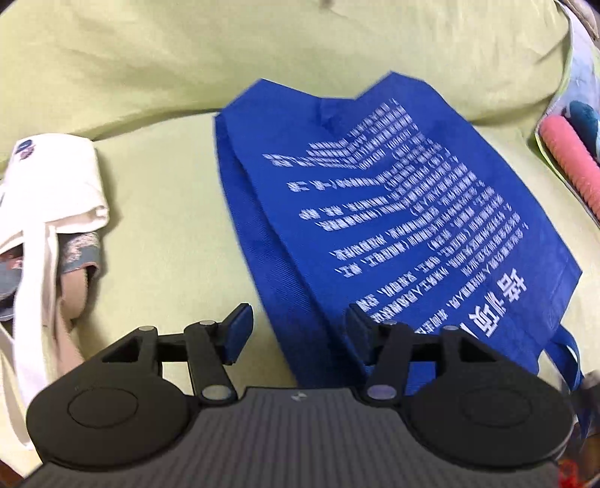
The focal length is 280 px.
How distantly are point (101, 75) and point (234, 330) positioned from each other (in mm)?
452

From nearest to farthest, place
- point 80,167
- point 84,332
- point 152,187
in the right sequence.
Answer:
point 84,332, point 80,167, point 152,187

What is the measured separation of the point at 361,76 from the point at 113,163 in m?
0.415

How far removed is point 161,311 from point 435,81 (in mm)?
562

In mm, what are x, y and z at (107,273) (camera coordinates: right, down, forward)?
(-168, 12, 201)

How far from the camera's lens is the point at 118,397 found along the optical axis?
0.050m

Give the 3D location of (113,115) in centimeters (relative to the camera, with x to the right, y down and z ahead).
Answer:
(-31.2, -23.4, 34.4)

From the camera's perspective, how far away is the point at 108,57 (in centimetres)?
26.3

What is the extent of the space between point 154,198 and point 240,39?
0.279 metres

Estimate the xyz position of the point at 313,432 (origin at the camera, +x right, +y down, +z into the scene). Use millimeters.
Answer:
(2, 34, 48)

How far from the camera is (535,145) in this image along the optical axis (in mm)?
473

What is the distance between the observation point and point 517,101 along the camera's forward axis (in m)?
0.443

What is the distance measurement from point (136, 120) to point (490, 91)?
0.694 m

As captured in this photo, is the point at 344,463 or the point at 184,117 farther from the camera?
the point at 184,117

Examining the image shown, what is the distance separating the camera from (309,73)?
1.284ft

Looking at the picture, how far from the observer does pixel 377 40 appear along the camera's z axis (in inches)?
13.92

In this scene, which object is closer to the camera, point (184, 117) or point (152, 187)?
point (152, 187)

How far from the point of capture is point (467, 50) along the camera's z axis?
1.187 ft

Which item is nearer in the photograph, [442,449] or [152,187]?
[442,449]

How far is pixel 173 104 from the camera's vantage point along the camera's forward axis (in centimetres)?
37.7

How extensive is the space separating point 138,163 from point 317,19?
0.336 m

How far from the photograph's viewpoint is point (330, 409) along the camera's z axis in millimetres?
55

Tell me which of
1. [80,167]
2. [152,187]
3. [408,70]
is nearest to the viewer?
[80,167]
